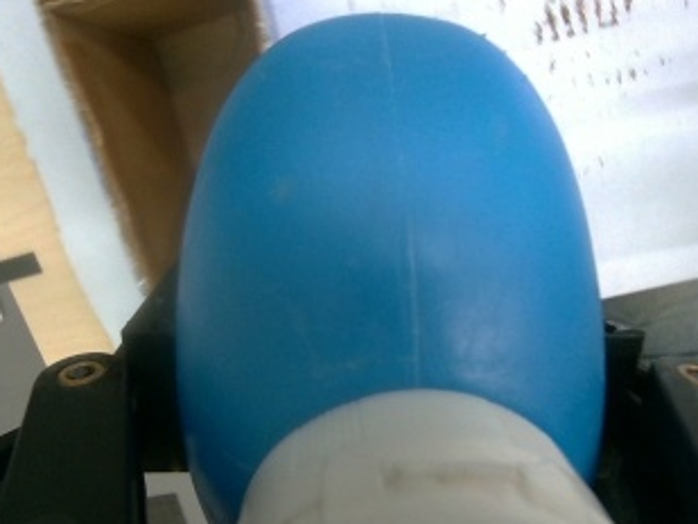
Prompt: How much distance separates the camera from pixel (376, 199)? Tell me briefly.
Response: Somewhere near 66 mm.

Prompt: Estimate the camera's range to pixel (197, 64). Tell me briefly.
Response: The camera is 367 mm from pixel (197, 64).

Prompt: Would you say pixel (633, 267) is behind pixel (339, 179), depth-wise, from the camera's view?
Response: yes

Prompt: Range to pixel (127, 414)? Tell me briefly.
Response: That's 64 mm.

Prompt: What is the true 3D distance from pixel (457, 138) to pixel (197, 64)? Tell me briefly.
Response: About 352 mm, straight-line.

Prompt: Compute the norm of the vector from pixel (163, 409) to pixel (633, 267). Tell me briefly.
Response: I get 461 mm.

